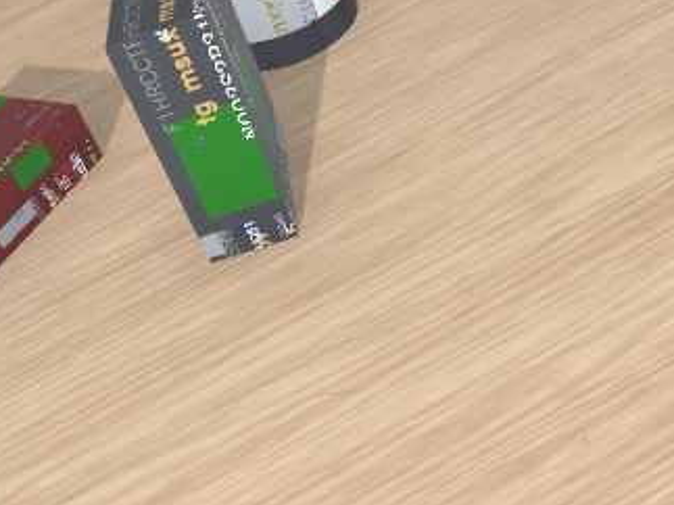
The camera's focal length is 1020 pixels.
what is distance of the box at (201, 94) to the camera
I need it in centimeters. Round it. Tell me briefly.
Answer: Roughly 31 cm from the viewpoint.
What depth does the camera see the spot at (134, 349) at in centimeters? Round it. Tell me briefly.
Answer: 33 cm, roughly.
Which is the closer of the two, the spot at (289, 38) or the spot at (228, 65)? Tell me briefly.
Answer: The spot at (228, 65), I think.
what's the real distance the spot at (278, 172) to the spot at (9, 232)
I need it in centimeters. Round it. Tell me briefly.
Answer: Around 11 cm.
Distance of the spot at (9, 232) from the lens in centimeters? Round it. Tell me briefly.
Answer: Maybe 38 cm.
